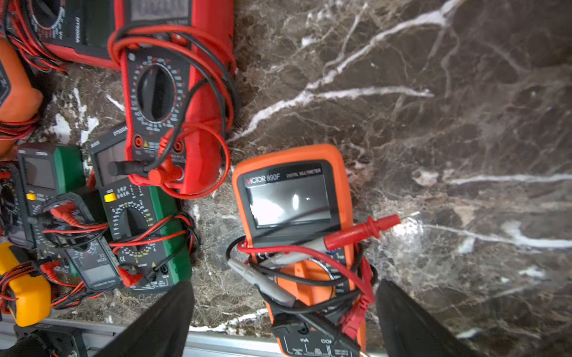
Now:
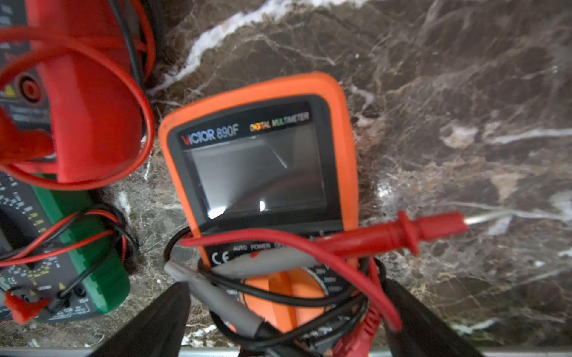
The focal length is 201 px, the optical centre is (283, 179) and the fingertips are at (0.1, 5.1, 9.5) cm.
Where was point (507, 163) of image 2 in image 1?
[463, 198]
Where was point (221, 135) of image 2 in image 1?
[269, 179]
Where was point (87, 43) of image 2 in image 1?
[206, 124]
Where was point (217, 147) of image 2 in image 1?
[266, 186]
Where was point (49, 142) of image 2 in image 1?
[181, 172]
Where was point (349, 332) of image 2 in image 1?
[349, 310]
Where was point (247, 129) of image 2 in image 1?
[284, 176]
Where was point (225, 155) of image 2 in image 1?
[270, 191]
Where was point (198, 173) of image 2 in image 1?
[253, 200]
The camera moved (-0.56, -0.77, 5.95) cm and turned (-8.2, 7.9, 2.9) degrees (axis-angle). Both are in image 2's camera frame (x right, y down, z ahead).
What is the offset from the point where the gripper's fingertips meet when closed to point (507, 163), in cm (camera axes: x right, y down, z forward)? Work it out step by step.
Match in image 1: (463, 198)
Lens distortion: small
With the camera's turn undone = (463, 198) rotated by (8.2, -7.9, -2.9) degrees = (418, 161)
Parallax in x = 418 - 507 = -89 px
Pixels from centre = 418 - 283 = 135 px
Depth = (focal length * move right - pixels from centre * move ahead) / parallax = (201 * (-0.56) - 135 * 5.95) / (-89) = (-112.56 - 803.25) / (-89) = -915.81 / (-89) = 10.3 cm
Right of the camera = (x - centre x) * depth / focal length = (507 - 283) * 10.3 / 201 = 11.5 cm
Down from the camera = (y - centre y) * depth / focal length = (163 - 179) * 10.3 / 201 = -0.8 cm
From the fingertips = (right, down, depth) - fingertips = (11.5, -0.8, 10.3) - (0.1, 5.1, 9.5) = (11.4, -5.9, 0.8) cm
Would closing now pinch that exact spot? no
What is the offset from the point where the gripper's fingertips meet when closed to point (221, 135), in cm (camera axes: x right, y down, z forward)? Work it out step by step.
Match in image 1: (269, 179)
Lens distortion: small
With the camera's turn undone = (269, 179) rotated by (8.2, -7.9, -2.9) degrees = (240, 151)
Parallax in x = 240 - 221 = 19 px
Pixels from centre = 240 - 283 = -43 px
Depth = (focal length * move right - pixels from centre * move ahead) / parallax = (201 * (-0.56) - (-43) * 5.95) / 19 = (-112.56 - (-255.85)) / 19 = 143.29 / 19 = 7.5 cm
Right of the camera = (x - centre x) * depth / focal length = (221 - 283) * 7.5 / 201 = -2.3 cm
Down from the camera = (y - centre y) * depth / focal length = (135 - 179) * 7.5 / 201 = -1.6 cm
From the fingertips = (right, down, depth) - fingertips = (-2.3, -1.6, 7.5) - (0.1, 5.1, 9.5) = (-2.4, -6.7, -2.0) cm
Would closing now pinch that exact spot? no
